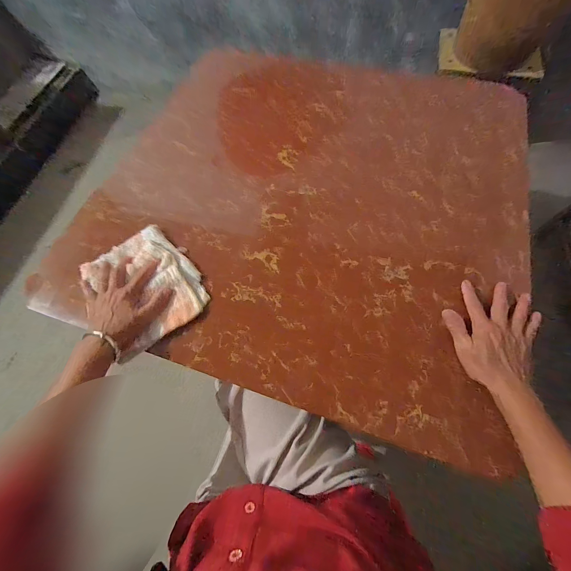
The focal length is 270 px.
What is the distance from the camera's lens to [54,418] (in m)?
0.32

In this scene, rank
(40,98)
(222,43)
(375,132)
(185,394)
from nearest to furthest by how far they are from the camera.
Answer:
(185,394), (375,132), (222,43), (40,98)

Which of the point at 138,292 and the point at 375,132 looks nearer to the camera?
the point at 138,292

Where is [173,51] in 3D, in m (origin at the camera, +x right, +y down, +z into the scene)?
(-0.573, -1.197, 1.374)

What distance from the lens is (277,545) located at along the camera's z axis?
0.27 metres

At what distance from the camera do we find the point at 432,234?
0.47 meters

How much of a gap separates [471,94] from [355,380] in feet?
2.36

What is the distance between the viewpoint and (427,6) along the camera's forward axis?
3.749 ft

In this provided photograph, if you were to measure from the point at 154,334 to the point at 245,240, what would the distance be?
211 mm

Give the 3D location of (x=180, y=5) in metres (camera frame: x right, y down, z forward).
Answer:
(-0.488, -1.303, 1.250)

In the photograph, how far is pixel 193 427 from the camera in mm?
480

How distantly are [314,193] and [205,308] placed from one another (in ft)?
0.97

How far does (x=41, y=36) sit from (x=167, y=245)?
6.892 ft

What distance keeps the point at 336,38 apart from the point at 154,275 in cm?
147.3

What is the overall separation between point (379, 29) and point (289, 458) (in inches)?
66.62

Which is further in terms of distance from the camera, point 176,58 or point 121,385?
point 176,58

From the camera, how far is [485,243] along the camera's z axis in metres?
0.46

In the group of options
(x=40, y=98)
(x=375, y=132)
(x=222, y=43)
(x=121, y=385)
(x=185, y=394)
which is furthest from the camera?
(x=40, y=98)

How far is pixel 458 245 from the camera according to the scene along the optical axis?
1.526 ft

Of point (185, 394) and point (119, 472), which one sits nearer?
point (119, 472)

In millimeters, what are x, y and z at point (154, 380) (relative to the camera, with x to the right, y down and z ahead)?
(-208, 150, 429)

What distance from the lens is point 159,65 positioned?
4.663 feet

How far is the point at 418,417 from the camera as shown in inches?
13.99
